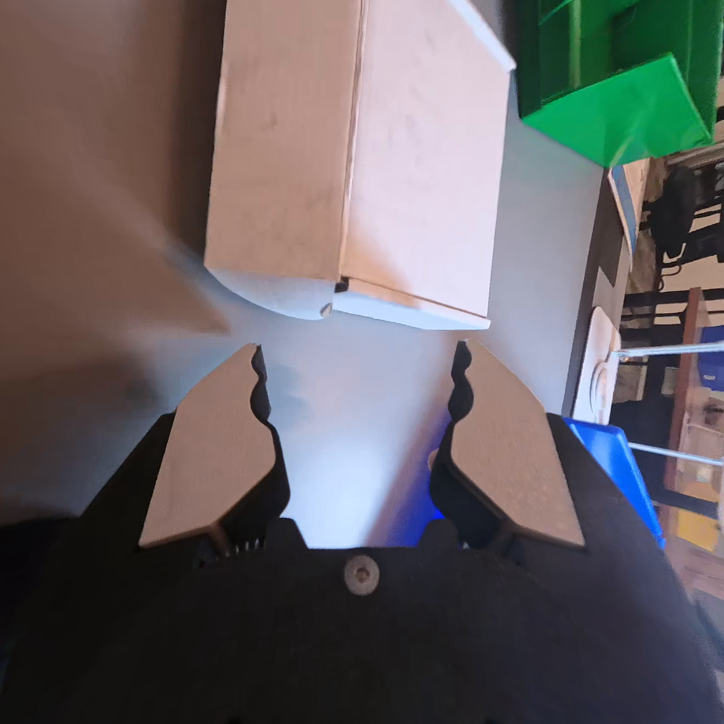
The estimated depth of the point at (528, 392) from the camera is 9.5 cm.
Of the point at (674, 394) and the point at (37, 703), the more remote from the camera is the point at (674, 394).
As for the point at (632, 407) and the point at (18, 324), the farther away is the point at (632, 407).
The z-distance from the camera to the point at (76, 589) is 5.1 cm.
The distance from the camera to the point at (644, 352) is 46.7 cm.
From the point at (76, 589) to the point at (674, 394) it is 192.3 cm.
